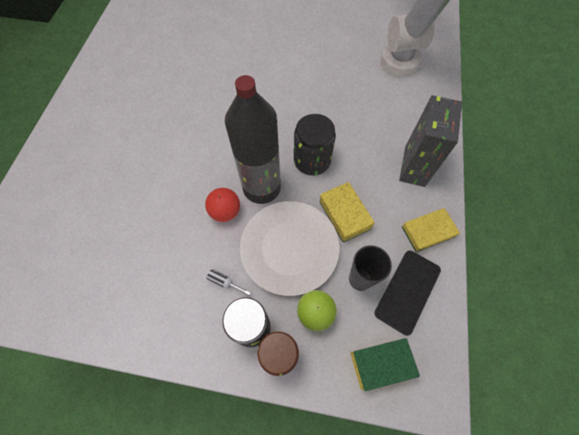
Measured from the camera, the sponge @ [430, 229] is 71.1 cm away.
The plate @ [289, 248] lies at a distance from the sponge @ [430, 229] of about 29.6 cm.
The additional distance from the camera to the surface at [466, 123], beyond the bottle @ [254, 142], is 123.2 cm.
In camera coordinates, the surface at [473, 382] has a depth of 129.5 cm.
